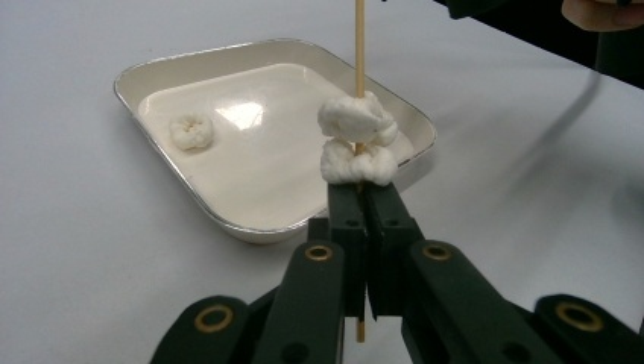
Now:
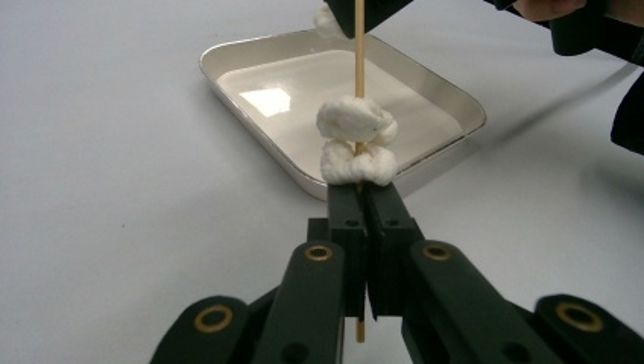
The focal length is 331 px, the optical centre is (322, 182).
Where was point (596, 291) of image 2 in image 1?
hidden
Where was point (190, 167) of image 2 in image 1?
[92, 208]
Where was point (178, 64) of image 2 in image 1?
[100, 84]
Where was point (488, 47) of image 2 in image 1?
[449, 56]
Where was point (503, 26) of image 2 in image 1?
[466, 33]
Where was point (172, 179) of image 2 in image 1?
[66, 225]
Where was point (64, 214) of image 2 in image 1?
out of view
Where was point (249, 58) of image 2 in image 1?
[181, 76]
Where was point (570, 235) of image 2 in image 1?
[524, 267]
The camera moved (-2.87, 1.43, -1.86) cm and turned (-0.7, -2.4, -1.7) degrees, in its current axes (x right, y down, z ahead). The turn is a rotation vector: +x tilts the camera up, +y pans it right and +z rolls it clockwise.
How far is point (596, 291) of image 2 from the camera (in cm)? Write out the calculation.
Match in image 1: hidden, so can't triangulate
Estimated depth ≈ 15.5 cm
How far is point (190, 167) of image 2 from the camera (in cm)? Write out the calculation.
Match in image 1: (92, 208)
Lens distortion: small
With the camera's turn undone = (92, 208) rotated by (0.7, 2.4, 1.7) degrees = (112, 197)
Shift in x = 112 − 190 = -78 px
Pixels from centre = 112 − 322 = -210 px
Depth = (focal length × move right − pixels from centre × move ahead) / shift = (331 × (-2.87) − (-210) × (-1.86)) / (-78) = (-949.97 − 390.6) / (-78) = -1340.57 / (-78) = 17.2 cm
